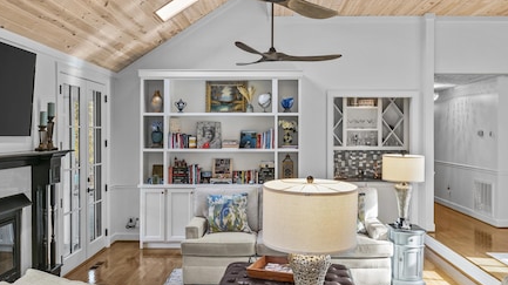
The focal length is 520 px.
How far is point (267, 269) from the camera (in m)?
3.916
